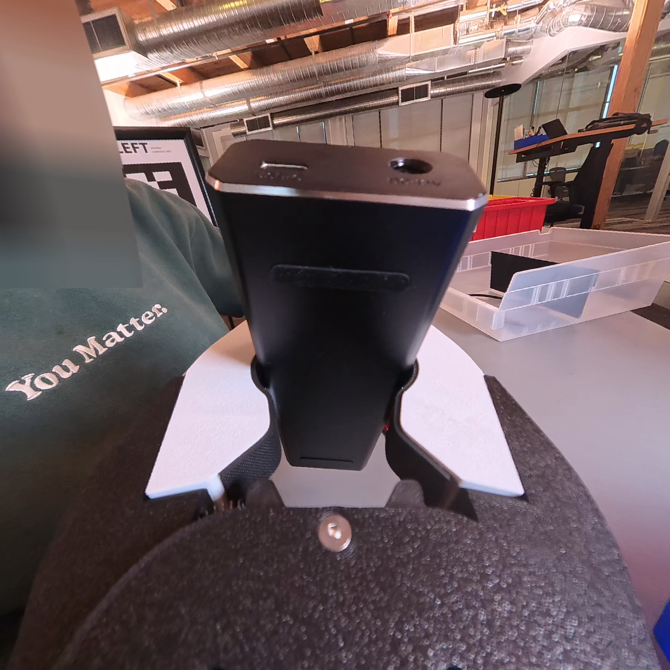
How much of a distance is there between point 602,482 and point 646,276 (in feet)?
1.201

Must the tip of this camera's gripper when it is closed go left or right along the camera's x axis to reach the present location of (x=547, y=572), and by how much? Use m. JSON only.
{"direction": "right", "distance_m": 0.037}

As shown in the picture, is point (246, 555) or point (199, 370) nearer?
point (246, 555)

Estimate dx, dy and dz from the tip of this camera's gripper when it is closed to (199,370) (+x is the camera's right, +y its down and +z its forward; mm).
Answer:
(-44, 20, -52)

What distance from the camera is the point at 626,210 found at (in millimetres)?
4623

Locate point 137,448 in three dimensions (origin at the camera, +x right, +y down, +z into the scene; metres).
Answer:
(-0.048, 0.027, 0.068)

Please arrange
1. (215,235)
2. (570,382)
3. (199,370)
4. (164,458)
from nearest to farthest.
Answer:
(164,458) < (199,370) < (570,382) < (215,235)

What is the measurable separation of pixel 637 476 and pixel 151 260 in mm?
483

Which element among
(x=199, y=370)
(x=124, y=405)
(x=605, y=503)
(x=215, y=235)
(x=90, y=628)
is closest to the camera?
(x=90, y=628)

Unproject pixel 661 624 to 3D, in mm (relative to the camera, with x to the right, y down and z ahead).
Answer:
(136, 121, 117)

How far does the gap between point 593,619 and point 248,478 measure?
0.217 feet

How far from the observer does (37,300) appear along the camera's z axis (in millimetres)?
211

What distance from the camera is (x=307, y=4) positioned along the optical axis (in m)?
2.707

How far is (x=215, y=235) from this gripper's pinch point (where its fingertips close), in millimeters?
361

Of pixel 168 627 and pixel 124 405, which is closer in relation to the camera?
pixel 168 627

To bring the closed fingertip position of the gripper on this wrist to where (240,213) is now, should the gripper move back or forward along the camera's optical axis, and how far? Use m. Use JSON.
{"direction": "back", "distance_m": 0.095}

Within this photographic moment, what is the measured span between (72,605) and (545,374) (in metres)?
0.395

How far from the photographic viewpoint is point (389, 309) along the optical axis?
67 millimetres

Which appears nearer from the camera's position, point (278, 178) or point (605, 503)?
point (278, 178)

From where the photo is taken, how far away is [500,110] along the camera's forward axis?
3.804m

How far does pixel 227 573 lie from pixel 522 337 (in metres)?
0.455

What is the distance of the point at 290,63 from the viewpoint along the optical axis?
4.451m

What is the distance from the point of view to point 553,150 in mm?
2762

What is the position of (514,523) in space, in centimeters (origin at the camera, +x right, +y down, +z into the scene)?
(3.5, 3.6, 5.4)

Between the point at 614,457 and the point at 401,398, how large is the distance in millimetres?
259

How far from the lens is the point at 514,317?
37.7 centimetres

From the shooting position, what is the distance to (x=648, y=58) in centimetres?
295.9
